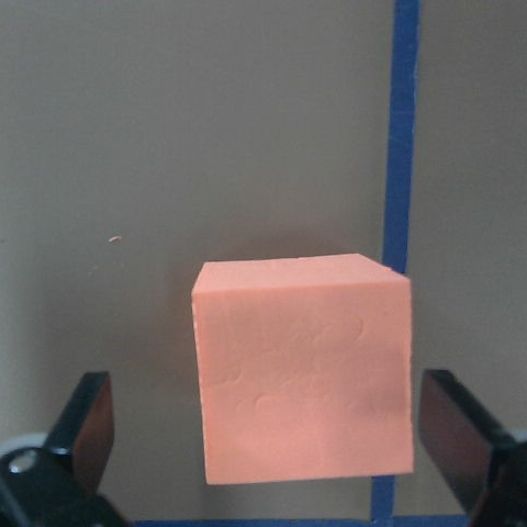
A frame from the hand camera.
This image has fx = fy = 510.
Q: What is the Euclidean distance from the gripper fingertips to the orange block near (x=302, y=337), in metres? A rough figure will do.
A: Roughly 0.02 metres.
